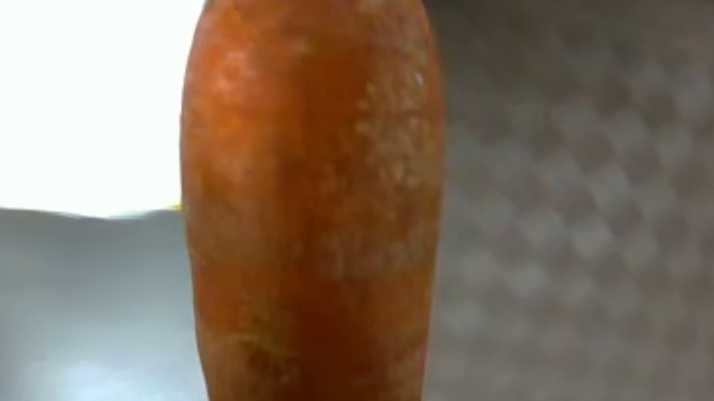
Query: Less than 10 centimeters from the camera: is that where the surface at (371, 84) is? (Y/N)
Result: Y.
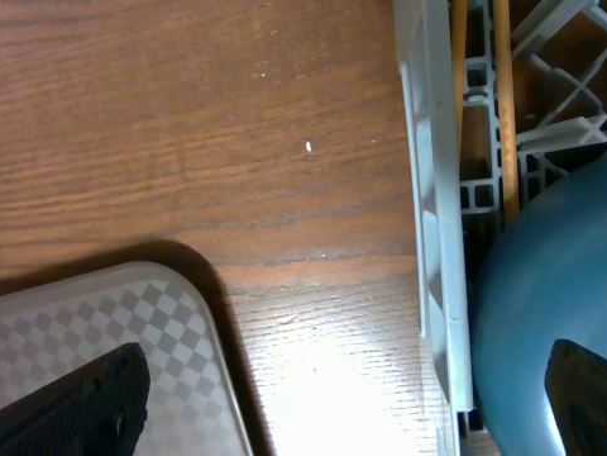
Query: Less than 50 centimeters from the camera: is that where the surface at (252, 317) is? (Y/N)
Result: Y.
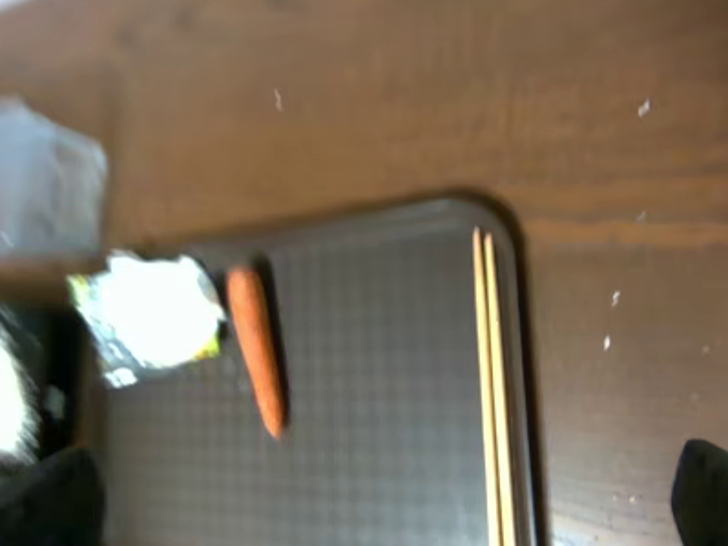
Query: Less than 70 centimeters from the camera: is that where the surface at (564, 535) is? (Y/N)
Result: Y.
